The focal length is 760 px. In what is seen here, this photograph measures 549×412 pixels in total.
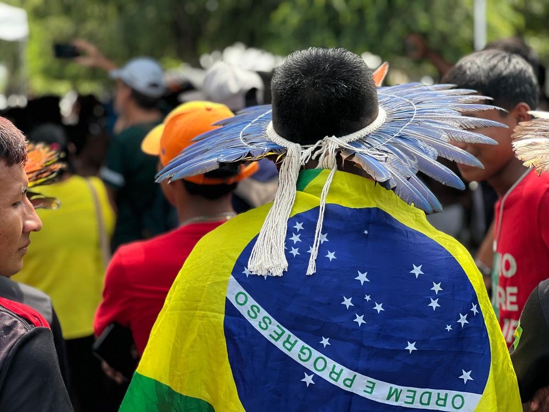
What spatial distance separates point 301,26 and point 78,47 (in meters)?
2.24

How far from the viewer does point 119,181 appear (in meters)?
5.17

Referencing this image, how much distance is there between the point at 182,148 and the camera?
2.73 m

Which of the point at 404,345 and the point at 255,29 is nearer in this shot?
the point at 404,345

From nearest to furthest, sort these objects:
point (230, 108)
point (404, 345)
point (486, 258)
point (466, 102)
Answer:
point (404, 345), point (466, 102), point (486, 258), point (230, 108)

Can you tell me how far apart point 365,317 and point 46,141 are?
10.2 feet

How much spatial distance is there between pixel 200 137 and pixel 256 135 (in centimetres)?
25

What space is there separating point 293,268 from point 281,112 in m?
0.39

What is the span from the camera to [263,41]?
29.6 feet

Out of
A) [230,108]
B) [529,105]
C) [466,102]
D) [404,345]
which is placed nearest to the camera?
[404,345]

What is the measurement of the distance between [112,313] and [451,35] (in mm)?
5465

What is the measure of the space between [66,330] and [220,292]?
2.63m

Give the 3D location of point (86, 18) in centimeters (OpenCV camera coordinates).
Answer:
(-259, -259, 1042)

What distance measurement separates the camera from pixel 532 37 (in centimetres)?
1103

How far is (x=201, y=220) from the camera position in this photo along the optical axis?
272cm

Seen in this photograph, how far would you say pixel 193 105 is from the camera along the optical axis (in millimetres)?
2891

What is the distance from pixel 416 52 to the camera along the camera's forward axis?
6168mm

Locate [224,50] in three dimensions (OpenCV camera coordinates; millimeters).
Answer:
(-629, -1949, 9461)

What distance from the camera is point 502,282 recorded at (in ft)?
8.38

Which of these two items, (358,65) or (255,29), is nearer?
(358,65)

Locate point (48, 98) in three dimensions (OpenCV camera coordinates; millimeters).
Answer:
(-1593, -761, 5328)

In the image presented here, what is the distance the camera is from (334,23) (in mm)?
7297

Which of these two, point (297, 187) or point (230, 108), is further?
point (230, 108)
